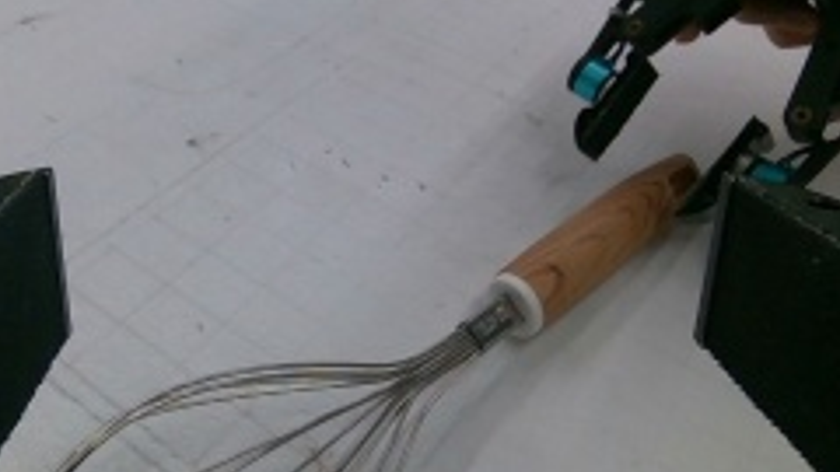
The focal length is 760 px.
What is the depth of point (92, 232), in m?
0.252
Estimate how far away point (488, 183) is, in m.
0.293
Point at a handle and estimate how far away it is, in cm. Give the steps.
Pixel: (568, 263)
Endpoints: (577, 215), (618, 263)
Span in pixels = sqrt((618 - 577)^2 + (263 - 215)^2) = 63 px
Physical span: about 2.0 cm
Distance from the camera = focal length * physical span / span in pixels = 760 * 2.0 / 63 = 24.1 cm
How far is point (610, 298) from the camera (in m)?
0.253
